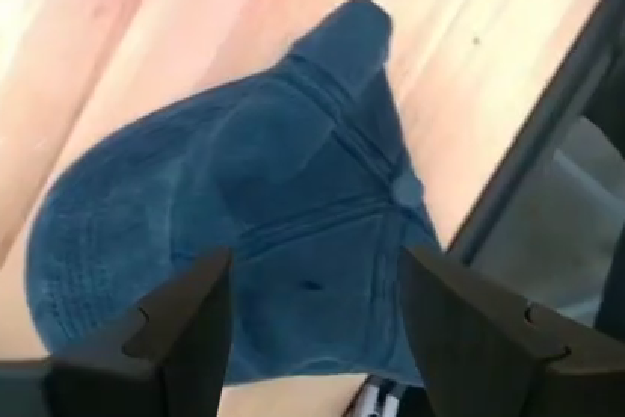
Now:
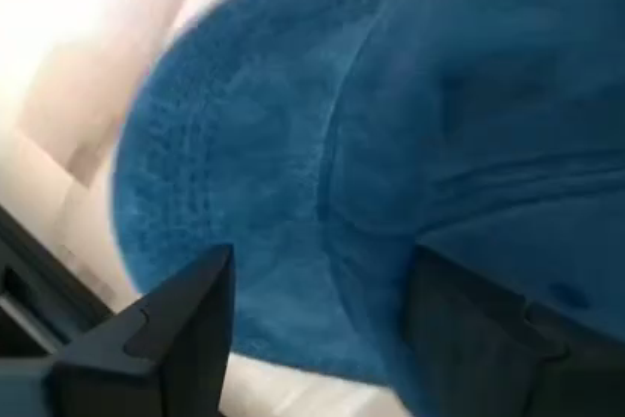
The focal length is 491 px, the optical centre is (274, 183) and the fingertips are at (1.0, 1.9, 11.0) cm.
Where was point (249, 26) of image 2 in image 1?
[115, 163]
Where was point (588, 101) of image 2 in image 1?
[289, 186]
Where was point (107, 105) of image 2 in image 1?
[4, 225]
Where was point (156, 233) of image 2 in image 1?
[64, 301]
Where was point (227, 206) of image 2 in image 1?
[114, 270]
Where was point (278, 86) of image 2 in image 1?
[138, 195]
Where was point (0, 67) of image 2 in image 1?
out of view
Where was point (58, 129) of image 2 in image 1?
out of view
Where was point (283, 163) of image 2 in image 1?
[146, 236]
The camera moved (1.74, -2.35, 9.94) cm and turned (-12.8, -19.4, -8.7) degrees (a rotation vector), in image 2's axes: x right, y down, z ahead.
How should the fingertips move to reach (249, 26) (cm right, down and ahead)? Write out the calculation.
In image 1: (115, 163)
Lens distortion: small
With the camera's turn undone = (115, 163) rotated by (12.8, 19.4, 8.7) degrees = (297, 42)
Disparity in x = 297 - 249 = 48 px
Pixels from centre = 297 - 274 = 23 px
Depth = (focal length * move right - pixels from centre * move ahead) / disparity = (491 * 1.74 - 23 * 9.94) / 48 = (854.34 - 228.62) / 48 = 625.72 / 48 = 13.0 cm
Right of the camera = (x - centre x) * depth / focal length = (249 - 274) * 13.0 / 491 = -0.7 cm
Down from the camera = (y - centre y) * depth / focal length = (26 - 183) * 13.0 / 491 = -4.2 cm
Offset = (right, down, depth) - fingertips = (-0.7, -4.2, 13.0) - (1.0, 1.9, 11.0) = (-1.7, -6.1, 2.0) cm
Would closing now pinch that exact spot? no
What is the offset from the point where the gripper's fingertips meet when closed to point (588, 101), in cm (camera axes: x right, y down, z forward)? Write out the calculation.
In image 1: (289, 186)
Lens distortion: small
With the camera's turn undone = (289, 186) rotated by (12.8, 19.4, 8.7) degrees = (475, 86)
Disparity in x = 475 - 588 = -113 px
Pixels from centre = 475 - 274 = 201 px
Depth = (focal length * move right - pixels from centre * move ahead) / disparity = (491 * 1.74 - 201 * 9.94) / (-113) = (854.34 - 1997.94) / (-113) = -1143.6 / (-113) = 10.1 cm
Right of the camera = (x - centre x) * depth / focal length = (588 - 274) * 10.1 / 491 = 6.5 cm
Down from the camera = (y - centre y) * depth / focal length = (101 - 183) * 10.1 / 491 = -1.7 cm
Offset = (right, down, depth) - fingertips = (6.5, -1.7, 10.1) - (1.0, 1.9, 11.0) = (5.5, -3.6, -0.9) cm
Would closing now pinch that exact spot? no
